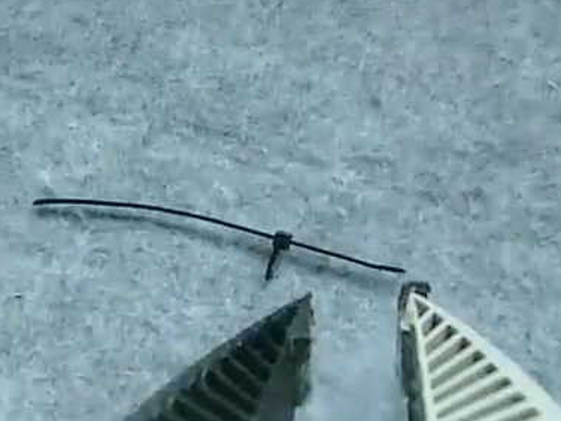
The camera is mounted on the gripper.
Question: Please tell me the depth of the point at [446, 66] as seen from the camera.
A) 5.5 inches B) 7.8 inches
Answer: B

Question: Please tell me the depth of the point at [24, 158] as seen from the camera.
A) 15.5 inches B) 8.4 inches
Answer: B

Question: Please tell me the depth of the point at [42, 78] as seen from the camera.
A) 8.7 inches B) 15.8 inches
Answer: A

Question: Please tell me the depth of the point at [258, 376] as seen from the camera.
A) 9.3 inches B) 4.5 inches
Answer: B

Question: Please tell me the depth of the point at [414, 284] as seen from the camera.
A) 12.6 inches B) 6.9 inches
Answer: B

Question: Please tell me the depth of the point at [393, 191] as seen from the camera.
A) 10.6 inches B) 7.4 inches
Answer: B

